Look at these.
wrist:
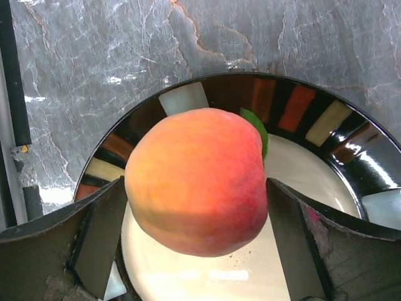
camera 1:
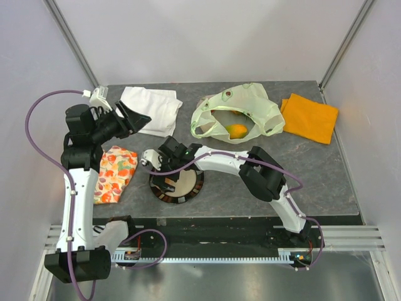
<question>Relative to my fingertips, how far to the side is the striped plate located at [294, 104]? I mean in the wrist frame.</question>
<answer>Right by 5.5 cm.</answer>
